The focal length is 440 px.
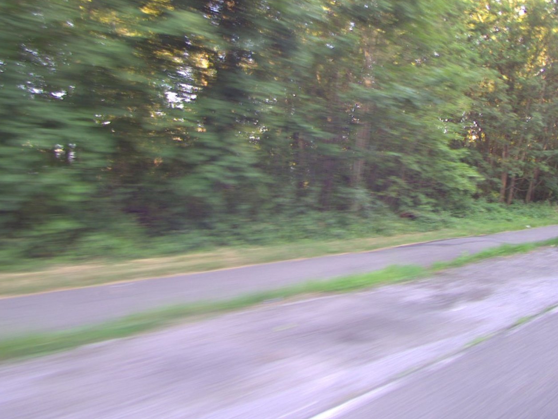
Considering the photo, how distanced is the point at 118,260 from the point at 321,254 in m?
4.26

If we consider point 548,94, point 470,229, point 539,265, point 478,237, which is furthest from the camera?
point 548,94

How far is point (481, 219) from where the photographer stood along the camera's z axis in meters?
17.7

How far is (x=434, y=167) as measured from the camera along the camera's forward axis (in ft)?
65.1

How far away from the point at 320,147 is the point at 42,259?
7667 mm

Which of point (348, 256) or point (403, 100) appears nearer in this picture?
point (348, 256)

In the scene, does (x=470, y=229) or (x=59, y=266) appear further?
(x=470, y=229)

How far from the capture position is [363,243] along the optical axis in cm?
1147

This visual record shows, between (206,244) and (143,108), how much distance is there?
3.09 metres

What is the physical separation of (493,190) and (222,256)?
809 inches

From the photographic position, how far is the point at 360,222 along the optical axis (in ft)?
41.8

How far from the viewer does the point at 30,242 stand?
801 centimetres

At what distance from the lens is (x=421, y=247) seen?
11.2 meters

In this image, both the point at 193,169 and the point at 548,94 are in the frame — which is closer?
the point at 193,169

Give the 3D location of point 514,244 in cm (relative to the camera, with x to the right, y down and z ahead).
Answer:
(619, 89, 1140)

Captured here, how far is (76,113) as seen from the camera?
25.8ft

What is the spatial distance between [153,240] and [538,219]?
1708 centimetres

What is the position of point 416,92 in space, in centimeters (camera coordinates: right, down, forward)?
(371, -302, 1164)

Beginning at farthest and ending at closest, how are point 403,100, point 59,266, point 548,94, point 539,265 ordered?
point 548,94, point 403,100, point 539,265, point 59,266

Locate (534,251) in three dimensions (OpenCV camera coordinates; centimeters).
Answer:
(647, 103, 1101)

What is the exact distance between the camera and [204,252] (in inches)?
363

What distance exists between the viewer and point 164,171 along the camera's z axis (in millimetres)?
11851

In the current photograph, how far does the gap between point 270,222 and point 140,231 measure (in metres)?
3.23
